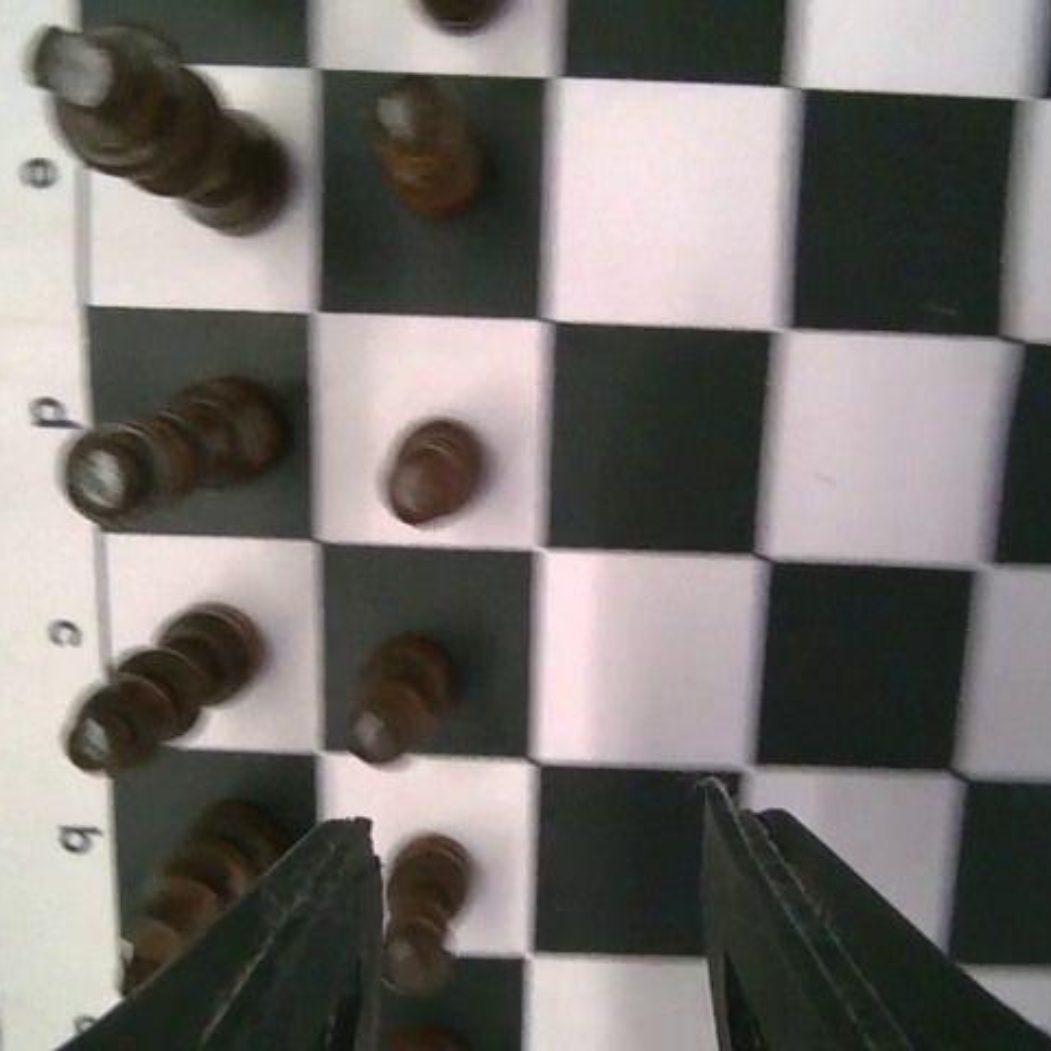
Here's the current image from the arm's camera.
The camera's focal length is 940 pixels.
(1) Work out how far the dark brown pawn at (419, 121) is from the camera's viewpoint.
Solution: 122 millimetres
